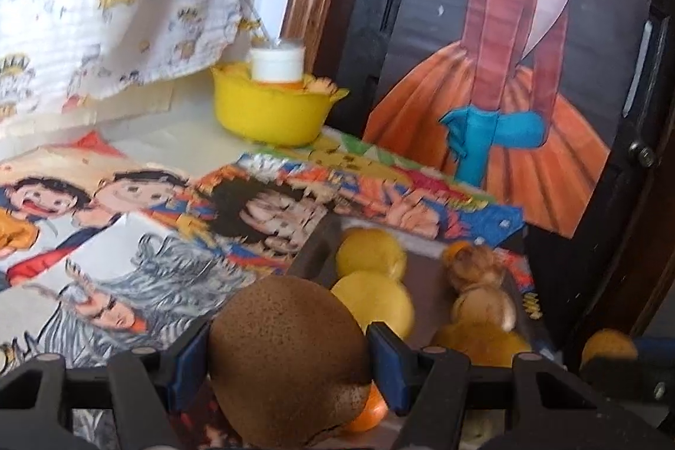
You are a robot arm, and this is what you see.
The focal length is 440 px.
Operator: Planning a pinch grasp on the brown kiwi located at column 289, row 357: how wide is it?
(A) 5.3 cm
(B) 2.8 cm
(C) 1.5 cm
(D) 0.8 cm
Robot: A
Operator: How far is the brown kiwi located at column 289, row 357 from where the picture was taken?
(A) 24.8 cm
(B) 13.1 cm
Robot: B
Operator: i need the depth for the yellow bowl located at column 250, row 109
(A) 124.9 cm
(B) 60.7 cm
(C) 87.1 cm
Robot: B
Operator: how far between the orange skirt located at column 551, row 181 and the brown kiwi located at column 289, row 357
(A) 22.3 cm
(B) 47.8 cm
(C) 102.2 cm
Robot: C
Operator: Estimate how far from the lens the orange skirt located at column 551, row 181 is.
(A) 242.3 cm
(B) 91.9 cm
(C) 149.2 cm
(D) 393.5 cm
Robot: B
